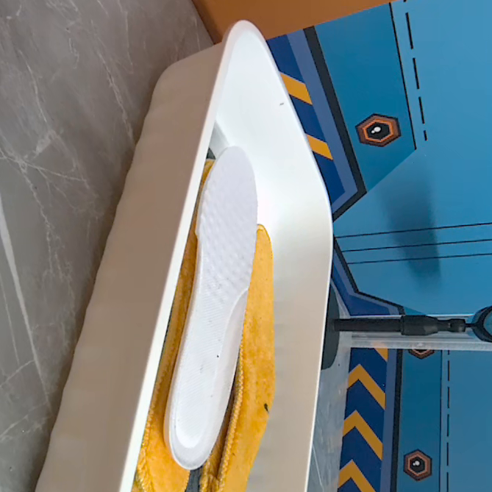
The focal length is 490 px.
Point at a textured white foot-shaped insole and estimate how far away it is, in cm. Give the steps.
Position in the image: (225, 223)
Edge pixels: (189, 468), (239, 148)
Span in pixels = √((239 - 189)² + (468 - 148)²) = 324 px
Real span ≈ 22.0 cm
Depth = focal length × real span / span in pixels = 490 × 22.0 / 324 = 33.3 cm
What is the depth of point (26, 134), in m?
0.256
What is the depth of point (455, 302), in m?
0.800
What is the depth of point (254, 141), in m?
0.418
